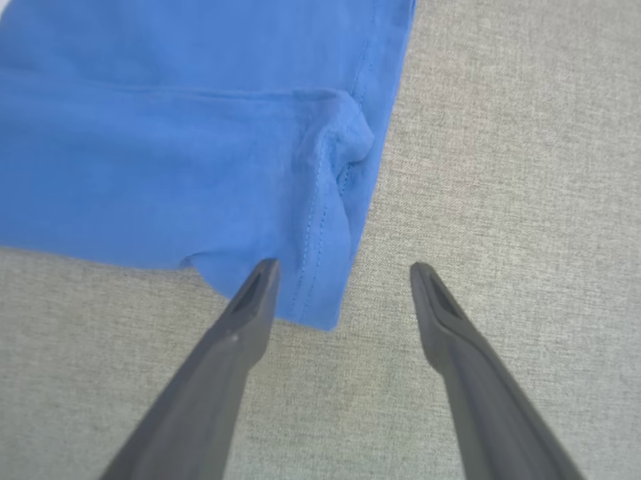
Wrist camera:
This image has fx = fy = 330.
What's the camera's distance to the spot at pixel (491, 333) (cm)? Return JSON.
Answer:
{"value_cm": 13.9}
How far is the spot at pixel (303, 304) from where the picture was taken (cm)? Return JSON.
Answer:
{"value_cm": 12.7}
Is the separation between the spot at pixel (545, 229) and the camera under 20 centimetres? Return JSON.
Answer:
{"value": true}
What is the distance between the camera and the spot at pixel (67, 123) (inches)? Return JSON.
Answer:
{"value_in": 5.2}
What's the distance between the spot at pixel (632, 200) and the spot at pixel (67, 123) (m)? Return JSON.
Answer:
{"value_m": 0.248}
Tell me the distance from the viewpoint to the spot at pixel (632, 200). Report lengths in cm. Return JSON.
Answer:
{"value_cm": 14.3}
